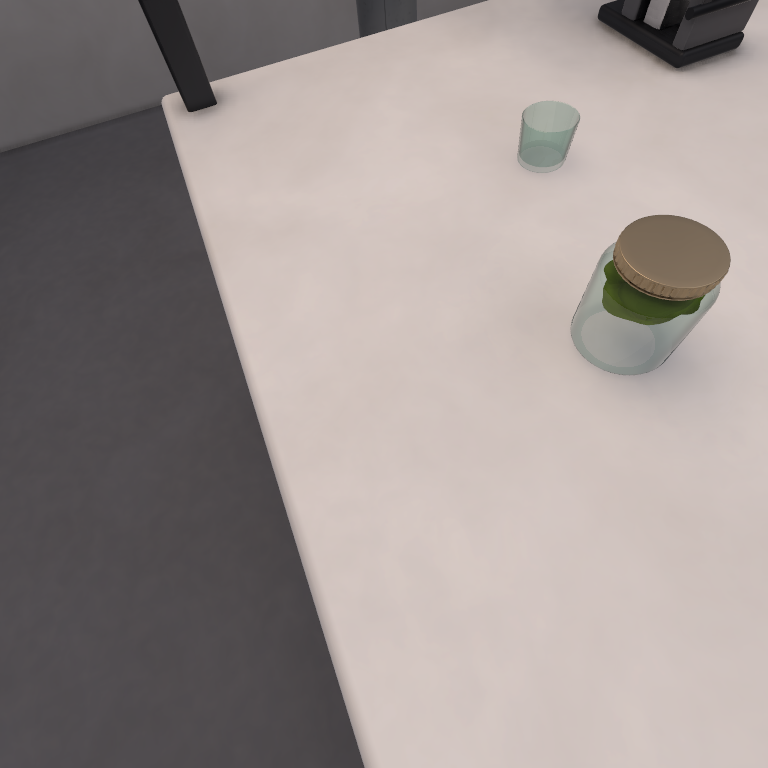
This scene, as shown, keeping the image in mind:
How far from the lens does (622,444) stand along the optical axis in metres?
0.437

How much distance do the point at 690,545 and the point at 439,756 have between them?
10.52 inches

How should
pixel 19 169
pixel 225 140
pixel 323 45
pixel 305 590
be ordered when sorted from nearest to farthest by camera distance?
1. pixel 225 140
2. pixel 305 590
3. pixel 19 169
4. pixel 323 45

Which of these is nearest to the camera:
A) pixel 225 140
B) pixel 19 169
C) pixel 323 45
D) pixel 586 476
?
pixel 586 476

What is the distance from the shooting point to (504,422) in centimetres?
45.9

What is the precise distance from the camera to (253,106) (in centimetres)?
79.7

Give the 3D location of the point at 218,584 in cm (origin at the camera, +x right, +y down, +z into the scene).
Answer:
(-40.6, 49.2, 110.3)

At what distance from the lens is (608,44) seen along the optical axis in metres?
0.806

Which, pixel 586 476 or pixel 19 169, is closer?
pixel 586 476

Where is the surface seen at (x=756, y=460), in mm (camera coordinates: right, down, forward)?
(347, 71, 419)

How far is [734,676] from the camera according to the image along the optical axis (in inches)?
13.41

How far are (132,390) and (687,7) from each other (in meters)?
1.567

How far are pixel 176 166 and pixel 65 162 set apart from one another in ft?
1.837

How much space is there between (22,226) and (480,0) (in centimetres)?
255.6

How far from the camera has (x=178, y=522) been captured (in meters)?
1.188

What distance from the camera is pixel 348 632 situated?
376mm

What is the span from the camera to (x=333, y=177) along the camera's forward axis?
67.9 cm

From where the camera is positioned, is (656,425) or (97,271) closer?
(656,425)

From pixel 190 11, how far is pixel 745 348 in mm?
2576

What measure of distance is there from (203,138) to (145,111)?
77.38 inches

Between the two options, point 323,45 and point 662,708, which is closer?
point 662,708

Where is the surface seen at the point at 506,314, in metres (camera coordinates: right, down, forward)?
(0.143, -0.081, 0.526)

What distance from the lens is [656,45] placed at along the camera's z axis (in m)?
0.761
